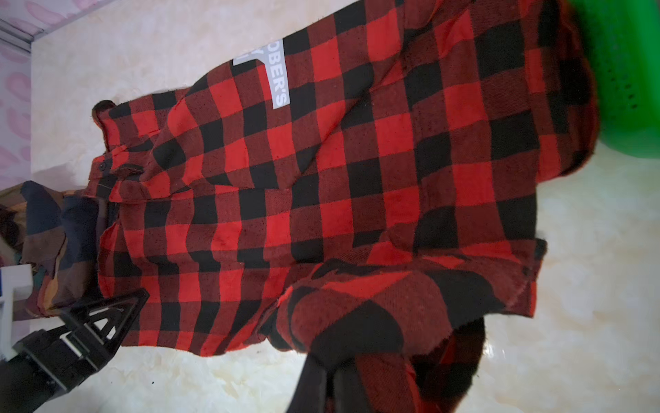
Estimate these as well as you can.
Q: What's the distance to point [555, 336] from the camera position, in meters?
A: Estimated at 0.22 m.
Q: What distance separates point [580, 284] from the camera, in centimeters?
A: 21 cm.
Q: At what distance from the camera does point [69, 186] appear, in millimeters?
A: 437 mm.
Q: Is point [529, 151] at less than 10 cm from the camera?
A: No
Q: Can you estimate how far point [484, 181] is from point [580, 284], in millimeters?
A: It comes to 124 mm.
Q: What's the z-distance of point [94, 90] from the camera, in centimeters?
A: It's about 43 cm away.
